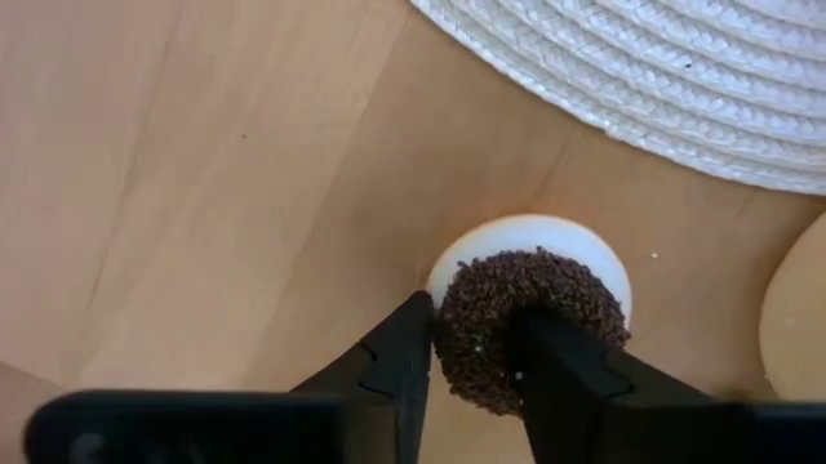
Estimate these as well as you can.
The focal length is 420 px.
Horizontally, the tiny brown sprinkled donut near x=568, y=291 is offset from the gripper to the right.
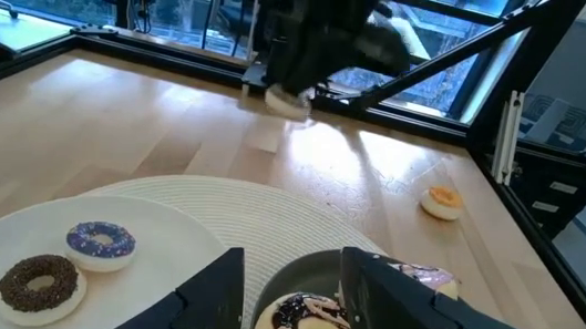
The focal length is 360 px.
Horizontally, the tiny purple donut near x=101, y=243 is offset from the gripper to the left.
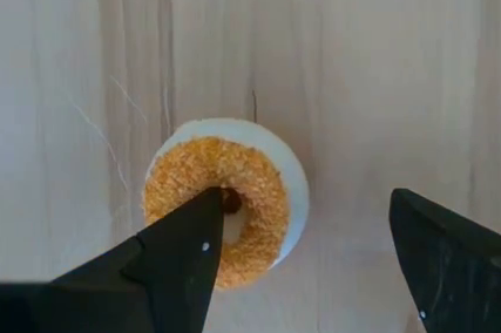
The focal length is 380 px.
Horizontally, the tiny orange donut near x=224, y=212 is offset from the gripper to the left.
